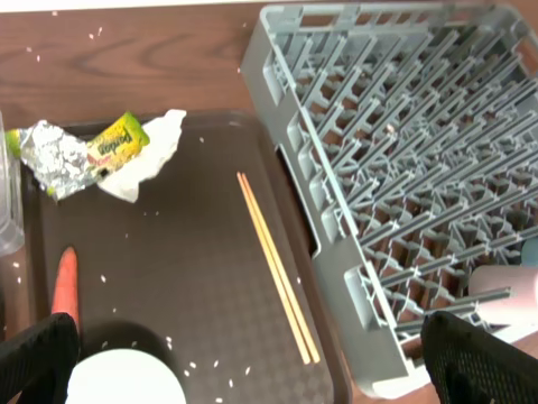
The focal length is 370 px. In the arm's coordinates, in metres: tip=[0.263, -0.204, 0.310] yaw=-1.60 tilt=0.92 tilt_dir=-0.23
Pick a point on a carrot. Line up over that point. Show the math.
Carrot: pixel (65, 302)
Spot straight below the gripper: (170, 362)
Offset right in the image ≈ -0.107 m
Offset up in the image ≈ 0.050 m
Image right, in the arm's axes = (cos(yaw), sin(yaw)) = (cos(-1.60), sin(-1.60)) = (-0.029, -1.000)
Image up, in the arm's axes = (-sin(yaw), cos(yaw)) = (1.000, -0.029)
Move = offset right · image right + offset up · image up = -0.107 · (-0.029, -1.000) + 0.050 · (1.000, -0.029) = (0.053, 0.106) m
Target = tip + move = (0.263, -0.204) + (0.053, 0.106) = (0.316, -0.098) m
Length of the move = √(0.053² + 0.106²) = 0.119 m
Already lined up (within 0.02 m)? 0.119 ≥ 0.02, so no
